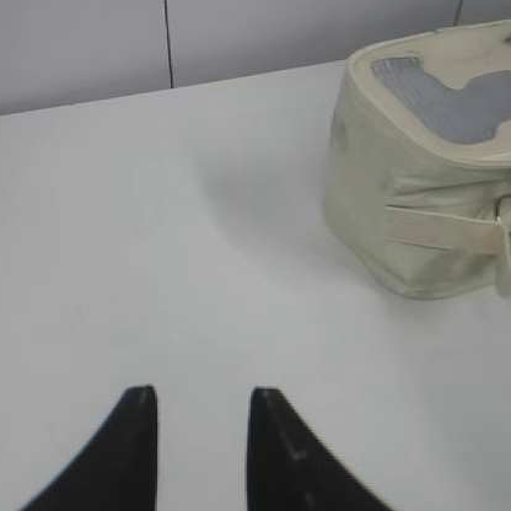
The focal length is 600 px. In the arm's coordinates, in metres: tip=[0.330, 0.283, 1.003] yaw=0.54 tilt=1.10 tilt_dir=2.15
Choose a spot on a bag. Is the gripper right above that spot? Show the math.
Bag: at (434, 225)
Spot straight below the gripper: below the picture
Error right in the picture: about 0.147 m
Error up in the picture: about 0.239 m
Picture right, in the arm's axes = (cos(yaw), sin(yaw)) = (cos(0.54), sin(0.54)) = (0.858, 0.514)
Picture up, in the arm's axes = (-sin(yaw), cos(yaw)) = (-0.514, 0.858)
Move = error right * picture right + error up * picture up = 0.147 * (0.858, 0.514) + 0.239 * (-0.514, 0.858) = (0.003, 0.281) m
Target = tip + move = (0.330, 0.283) + (0.003, 0.281) = (0.333, 0.564) m
Length of the move = sqrt(0.003^2 + 0.281^2) = 0.281 m
Lined up (within 0.02 m)? 0.281 >= 0.02, so no
